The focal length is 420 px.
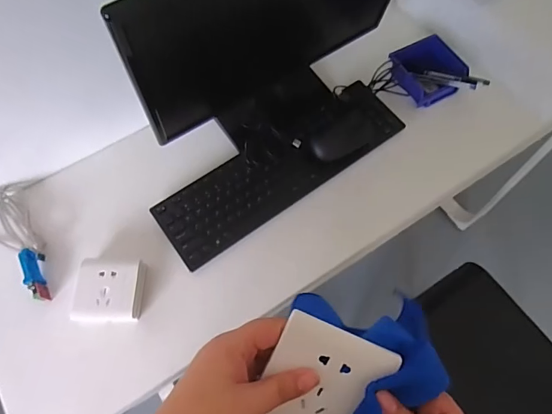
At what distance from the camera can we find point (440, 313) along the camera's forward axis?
3.345 feet

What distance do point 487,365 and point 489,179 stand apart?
607 mm

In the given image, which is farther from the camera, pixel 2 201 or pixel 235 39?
pixel 235 39

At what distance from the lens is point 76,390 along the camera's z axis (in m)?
0.603

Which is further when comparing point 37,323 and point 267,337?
point 37,323

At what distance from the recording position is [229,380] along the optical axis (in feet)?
0.930

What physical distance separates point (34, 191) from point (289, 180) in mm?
435

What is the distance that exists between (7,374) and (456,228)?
134.2cm

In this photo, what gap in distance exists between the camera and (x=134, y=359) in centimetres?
61.3

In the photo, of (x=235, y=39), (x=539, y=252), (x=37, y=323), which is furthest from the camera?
(x=539, y=252)

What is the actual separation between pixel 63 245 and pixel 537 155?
3.458 ft

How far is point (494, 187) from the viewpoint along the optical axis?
1.305 meters

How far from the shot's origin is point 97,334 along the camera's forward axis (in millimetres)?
606

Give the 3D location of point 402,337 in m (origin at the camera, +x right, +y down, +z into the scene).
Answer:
(0.095, 0.098, 0.312)

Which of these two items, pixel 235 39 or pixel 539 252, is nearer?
pixel 235 39

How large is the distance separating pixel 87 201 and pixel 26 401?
30.3 centimetres

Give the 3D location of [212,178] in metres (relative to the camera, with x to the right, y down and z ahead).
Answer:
(-0.106, -0.047, 0.688)

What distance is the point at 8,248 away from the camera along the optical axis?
0.663m

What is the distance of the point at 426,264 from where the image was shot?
4.685ft

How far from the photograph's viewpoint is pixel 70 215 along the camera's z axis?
27.00 inches

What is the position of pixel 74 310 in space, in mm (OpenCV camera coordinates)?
(-283, 145, 583)

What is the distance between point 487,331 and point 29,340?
35.55 inches

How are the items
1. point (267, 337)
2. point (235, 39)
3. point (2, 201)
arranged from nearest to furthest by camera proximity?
point (267, 337)
point (2, 201)
point (235, 39)
